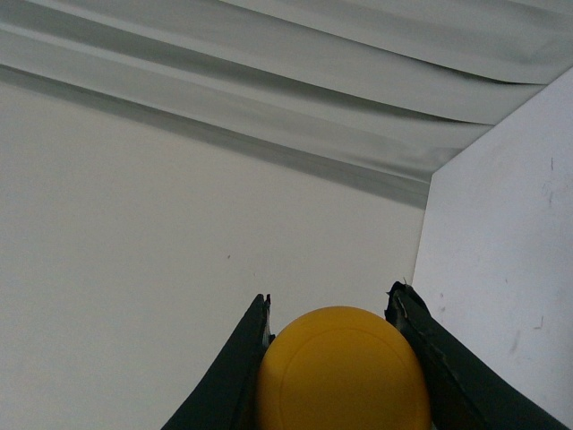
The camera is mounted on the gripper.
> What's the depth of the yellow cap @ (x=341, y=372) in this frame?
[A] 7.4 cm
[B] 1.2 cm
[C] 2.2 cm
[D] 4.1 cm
A
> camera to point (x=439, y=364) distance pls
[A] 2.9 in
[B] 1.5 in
A
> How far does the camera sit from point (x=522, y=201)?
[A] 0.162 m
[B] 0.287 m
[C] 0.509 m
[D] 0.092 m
C
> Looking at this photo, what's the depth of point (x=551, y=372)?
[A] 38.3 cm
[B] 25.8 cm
A
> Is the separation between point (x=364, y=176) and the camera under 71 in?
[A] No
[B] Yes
B
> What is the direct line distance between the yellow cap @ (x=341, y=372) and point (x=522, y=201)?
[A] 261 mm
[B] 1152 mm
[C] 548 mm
C
